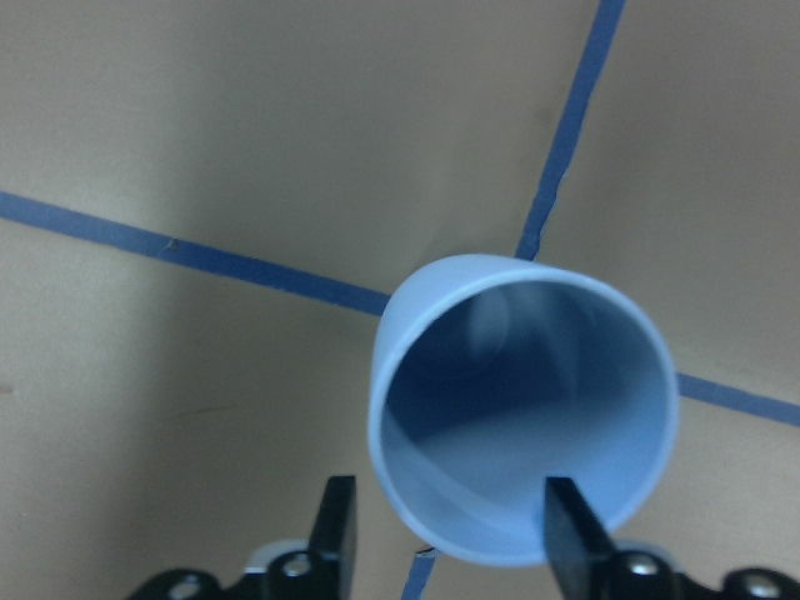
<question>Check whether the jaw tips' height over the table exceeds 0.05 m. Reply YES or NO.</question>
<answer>YES</answer>
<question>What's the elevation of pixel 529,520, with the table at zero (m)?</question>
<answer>0.098</answer>
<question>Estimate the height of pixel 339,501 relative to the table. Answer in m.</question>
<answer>0.118</answer>
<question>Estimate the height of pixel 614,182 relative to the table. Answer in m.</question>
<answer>0.000</answer>
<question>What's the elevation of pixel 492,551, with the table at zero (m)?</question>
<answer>0.110</answer>
